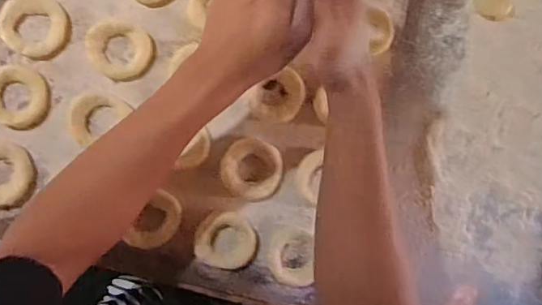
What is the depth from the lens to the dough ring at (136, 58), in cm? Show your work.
Edge pixels: (86, 49), (155, 49)
Physical span across the view ≈ 7.1 cm
Apparent span = 155 - 86 = 69 px
Focal length ≈ 490 px
Depth = focal length * physical span / apparent span = 490 * 7.1 / 69 = 50.4 cm
